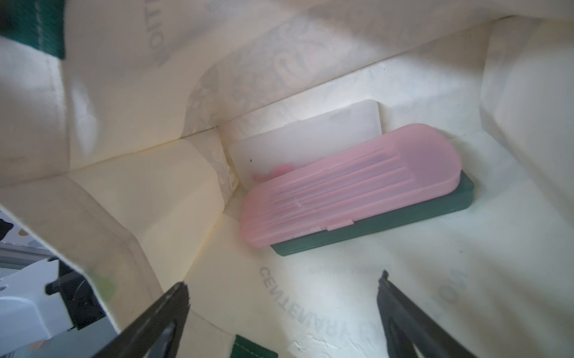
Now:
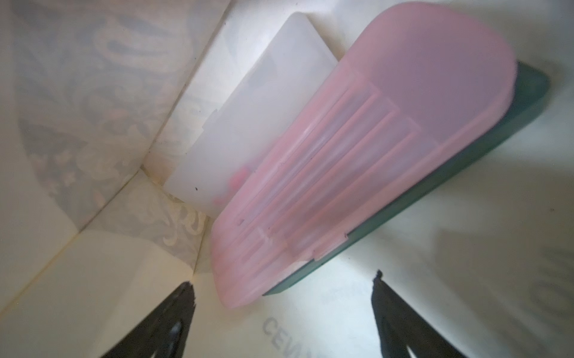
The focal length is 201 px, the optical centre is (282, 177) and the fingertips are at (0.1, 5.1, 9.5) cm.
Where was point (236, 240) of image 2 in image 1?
[272, 201]
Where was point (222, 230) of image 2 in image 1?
[261, 193]
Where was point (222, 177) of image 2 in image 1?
[271, 163]
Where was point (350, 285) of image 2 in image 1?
[334, 267]
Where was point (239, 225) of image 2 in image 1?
[277, 194]
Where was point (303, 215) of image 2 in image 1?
[332, 200]
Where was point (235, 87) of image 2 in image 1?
[315, 115]
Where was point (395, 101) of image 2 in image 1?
[407, 163]
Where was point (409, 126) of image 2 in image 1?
[410, 175]
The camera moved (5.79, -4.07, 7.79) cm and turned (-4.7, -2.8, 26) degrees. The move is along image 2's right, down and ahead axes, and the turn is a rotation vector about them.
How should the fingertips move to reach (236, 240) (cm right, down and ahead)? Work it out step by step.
Match in image 1: (272, 201)
Lens distortion: small
Corrected for the turn = (272, 201) rotated by (4.7, 2.8, -26) degrees = (289, 185)
Shift in y = 185 − 240 = -55 px
Pixels from centre = 185 − 177 = 8 px
Depth = (focal length × move down − pixels from centre × move ahead) ÷ shift = (201 × (-4.07) − 8 × 7.79) ÷ (-55) = (-818.07 − 62.32) ÷ (-55) = -880.39 ÷ (-55) = 16.0 cm
Right of the camera ≈ -3.7 cm
Down from the camera ≈ 4.6 cm
Offset = (right, down, depth) − fingertips = (-3.7, 4.6, 16.0) − (0.1, 5.1, 9.5) = (-3.8, -0.5, 6.5) cm
Between the fingers? no
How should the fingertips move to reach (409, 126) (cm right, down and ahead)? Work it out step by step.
Match in image 1: (410, 175)
Lens distortion: small, but non-square pixels can throw off triangulation
Depth ≈ 9.2 cm
Right of the camera = (x − centre x) × depth ÷ focal length = (409 − 282) × 9.2 ÷ 201 = 5.8 cm
Down from the camera = (y − centre y) × depth ÷ focal length = (126 − 177) × 9.2 ÷ 201 = -2.3 cm
Offset = (right, down, depth) − fingertips = (5.8, -2.3, 9.2) − (0.1, 5.1, 9.5) = (5.7, -7.4, -0.3) cm
Between the fingers? no
